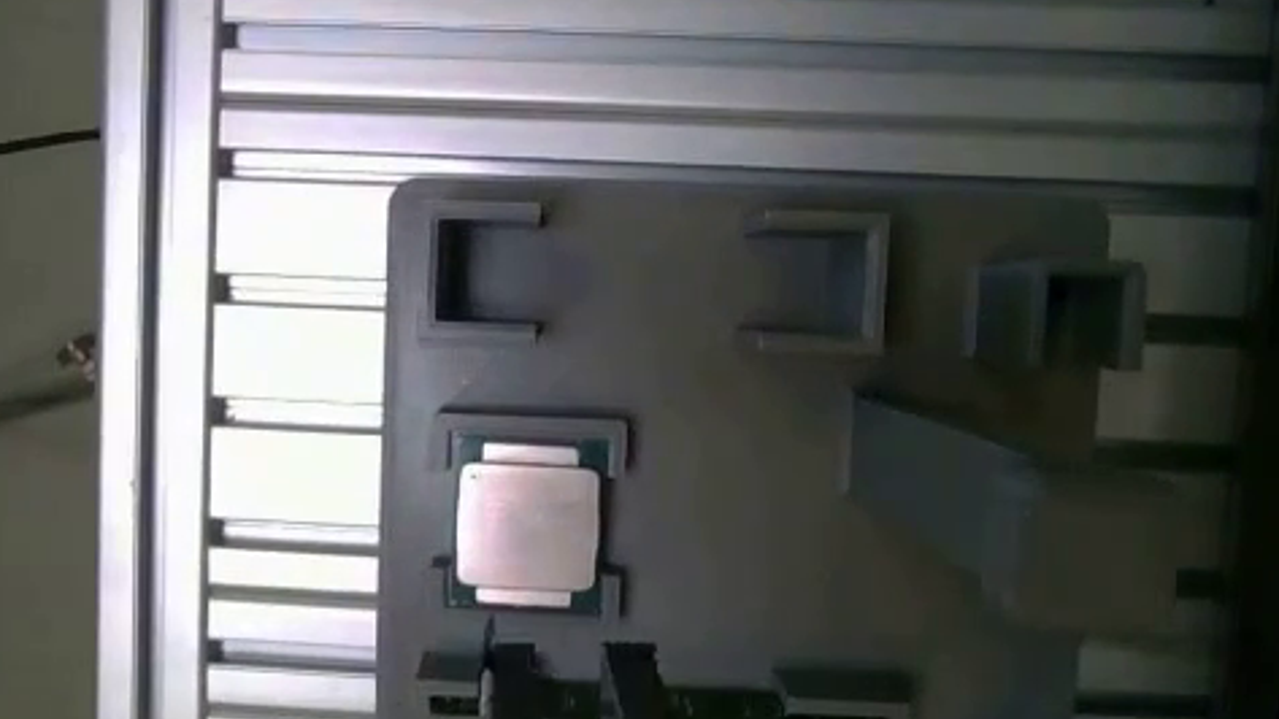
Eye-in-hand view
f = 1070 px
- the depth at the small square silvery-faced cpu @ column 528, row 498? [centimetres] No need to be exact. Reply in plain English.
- The estimated depth of the small square silvery-faced cpu @ column 528, row 498 from the camera is 32 centimetres.
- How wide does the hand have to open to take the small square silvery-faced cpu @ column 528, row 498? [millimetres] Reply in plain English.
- The small square silvery-faced cpu @ column 528, row 498 is approximately 42 millimetres in width.
